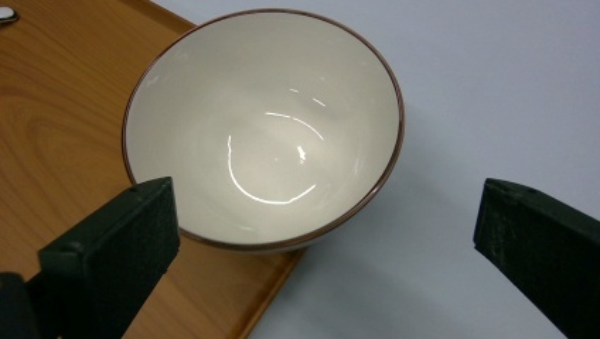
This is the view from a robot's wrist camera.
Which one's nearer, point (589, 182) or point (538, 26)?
Point (589, 182)
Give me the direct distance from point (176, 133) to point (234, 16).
6 centimetres
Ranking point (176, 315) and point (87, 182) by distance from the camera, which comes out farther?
Point (87, 182)
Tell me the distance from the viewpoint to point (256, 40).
16 centimetres
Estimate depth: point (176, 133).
15 centimetres
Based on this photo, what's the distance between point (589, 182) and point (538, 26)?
12 centimetres
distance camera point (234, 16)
15 centimetres
